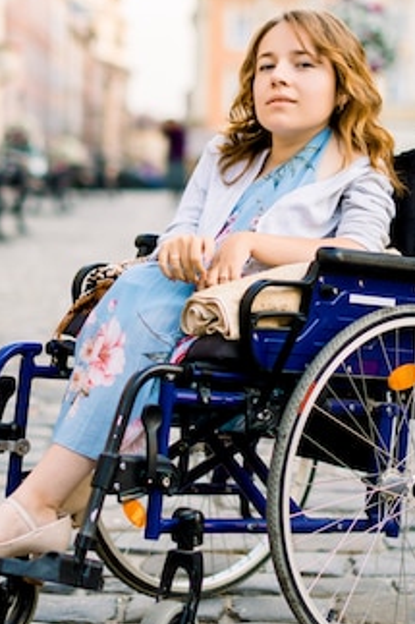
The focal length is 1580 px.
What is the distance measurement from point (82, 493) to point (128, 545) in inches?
47.6

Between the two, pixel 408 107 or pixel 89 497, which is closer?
pixel 89 497

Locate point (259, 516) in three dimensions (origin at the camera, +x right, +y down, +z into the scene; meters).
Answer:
(0.12, 0.45, 3.53)

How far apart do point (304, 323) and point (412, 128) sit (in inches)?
2812

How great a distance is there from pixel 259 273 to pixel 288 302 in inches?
4.2

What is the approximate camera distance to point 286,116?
11.6ft

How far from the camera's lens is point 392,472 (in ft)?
11.3

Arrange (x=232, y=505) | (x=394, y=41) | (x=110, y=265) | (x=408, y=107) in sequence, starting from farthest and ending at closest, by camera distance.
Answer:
1. (x=408, y=107)
2. (x=394, y=41)
3. (x=232, y=505)
4. (x=110, y=265)

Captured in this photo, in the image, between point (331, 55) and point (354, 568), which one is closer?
point (331, 55)

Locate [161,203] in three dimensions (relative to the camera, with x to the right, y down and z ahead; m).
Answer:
(-1.17, -2.73, 39.92)

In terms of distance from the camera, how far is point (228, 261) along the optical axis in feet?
10.8

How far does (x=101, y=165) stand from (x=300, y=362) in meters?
49.2

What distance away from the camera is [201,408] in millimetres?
3198

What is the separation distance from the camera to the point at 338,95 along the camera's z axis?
140 inches

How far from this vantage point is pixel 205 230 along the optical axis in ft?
11.9

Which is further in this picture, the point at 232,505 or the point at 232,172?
the point at 232,505

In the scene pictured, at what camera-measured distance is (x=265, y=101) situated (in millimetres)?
3549

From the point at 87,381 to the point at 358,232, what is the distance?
0.69 meters

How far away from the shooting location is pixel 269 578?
4.16 metres

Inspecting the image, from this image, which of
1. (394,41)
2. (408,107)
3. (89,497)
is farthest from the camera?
(408,107)

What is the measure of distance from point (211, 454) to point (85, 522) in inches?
19.8

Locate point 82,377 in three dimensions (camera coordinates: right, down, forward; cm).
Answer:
(-25, 13, 322)

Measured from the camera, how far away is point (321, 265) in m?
3.20
